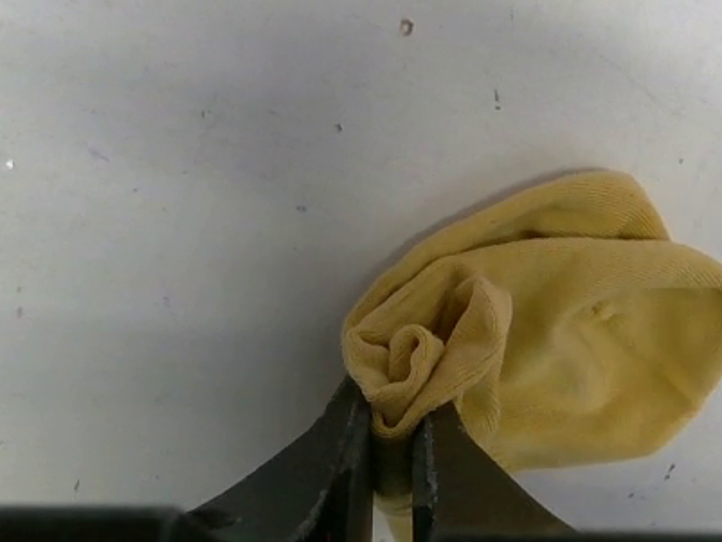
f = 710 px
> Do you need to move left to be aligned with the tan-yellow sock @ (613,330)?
no
